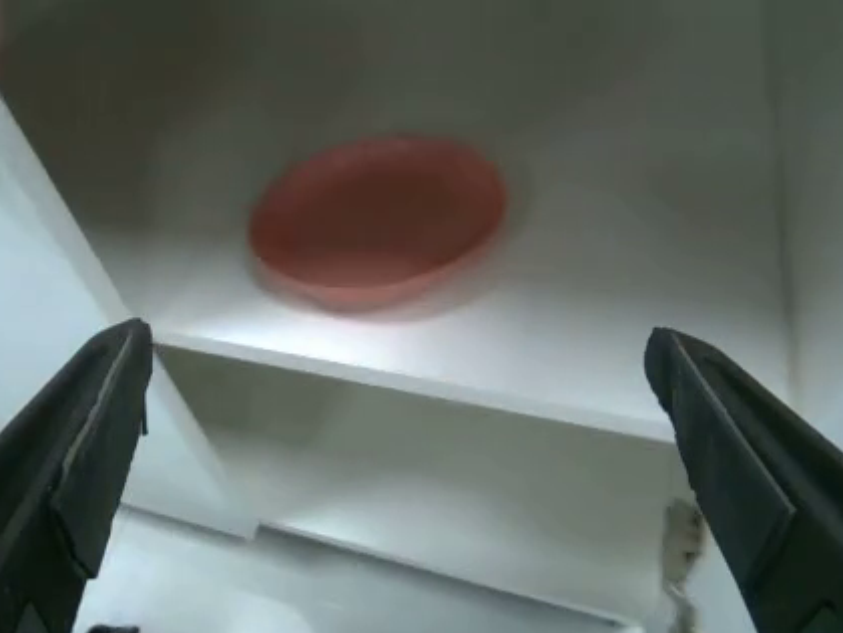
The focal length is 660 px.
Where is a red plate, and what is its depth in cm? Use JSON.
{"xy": [378, 218], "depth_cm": 44.5}
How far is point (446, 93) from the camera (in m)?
0.521
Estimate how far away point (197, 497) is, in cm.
56.8
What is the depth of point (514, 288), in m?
0.408
